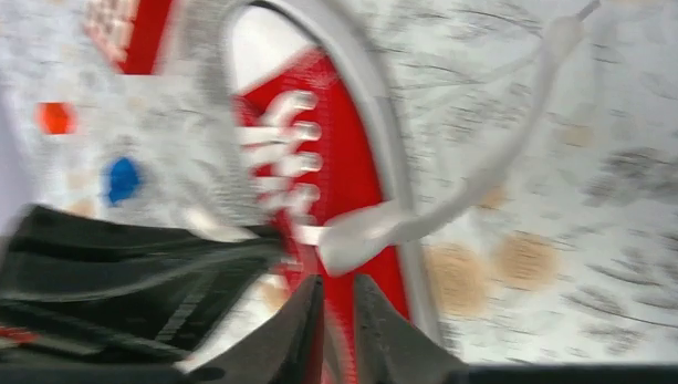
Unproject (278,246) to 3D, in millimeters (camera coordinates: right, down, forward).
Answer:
(-31, 27, 240)

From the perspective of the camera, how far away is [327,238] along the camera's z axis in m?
0.24

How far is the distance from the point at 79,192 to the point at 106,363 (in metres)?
0.40

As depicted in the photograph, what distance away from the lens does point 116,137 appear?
0.48 metres

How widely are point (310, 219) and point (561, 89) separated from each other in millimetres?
129

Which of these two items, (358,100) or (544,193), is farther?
(358,100)

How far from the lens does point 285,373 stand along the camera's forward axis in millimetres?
77

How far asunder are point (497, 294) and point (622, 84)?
0.11m

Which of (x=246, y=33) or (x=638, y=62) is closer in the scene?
(x=638, y=62)

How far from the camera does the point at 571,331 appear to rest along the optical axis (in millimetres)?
221

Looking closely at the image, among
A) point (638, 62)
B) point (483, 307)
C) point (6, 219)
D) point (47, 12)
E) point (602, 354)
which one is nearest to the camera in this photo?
point (638, 62)

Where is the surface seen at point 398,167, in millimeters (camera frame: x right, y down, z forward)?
(31, -12, 250)

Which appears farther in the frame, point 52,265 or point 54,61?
point 54,61

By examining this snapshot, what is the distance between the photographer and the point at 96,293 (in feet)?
0.69

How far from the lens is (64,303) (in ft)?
0.68

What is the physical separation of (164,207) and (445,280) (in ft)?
0.94

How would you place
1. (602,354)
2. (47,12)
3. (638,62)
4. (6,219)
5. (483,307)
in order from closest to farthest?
(638,62) < (602,354) < (483,307) < (47,12) < (6,219)

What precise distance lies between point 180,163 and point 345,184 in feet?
0.72

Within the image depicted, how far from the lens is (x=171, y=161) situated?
42.0 cm

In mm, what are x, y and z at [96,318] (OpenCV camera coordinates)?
(-112, 58, 217)

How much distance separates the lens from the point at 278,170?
25.6cm

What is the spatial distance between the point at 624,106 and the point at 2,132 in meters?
0.83

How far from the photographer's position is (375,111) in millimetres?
243
